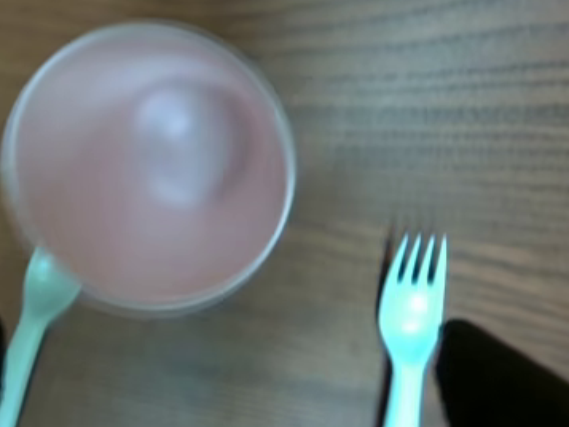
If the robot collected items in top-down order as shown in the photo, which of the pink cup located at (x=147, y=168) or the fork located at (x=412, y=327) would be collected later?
The fork.
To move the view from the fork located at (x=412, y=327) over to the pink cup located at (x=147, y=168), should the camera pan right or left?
Left.
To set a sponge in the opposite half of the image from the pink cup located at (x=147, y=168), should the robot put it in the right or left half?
Right.
